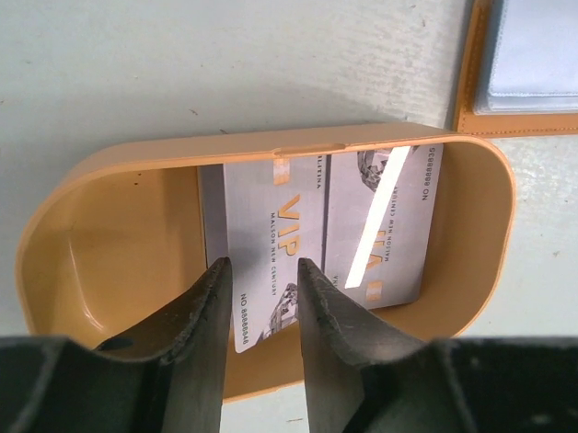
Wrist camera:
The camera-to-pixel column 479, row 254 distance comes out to 0.19 metres.
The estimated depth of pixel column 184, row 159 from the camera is 0.12 metres.
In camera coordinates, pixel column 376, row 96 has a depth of 0.18 metres.
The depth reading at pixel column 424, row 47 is 0.18 metres.
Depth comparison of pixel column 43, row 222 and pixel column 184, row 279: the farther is pixel column 184, row 279.
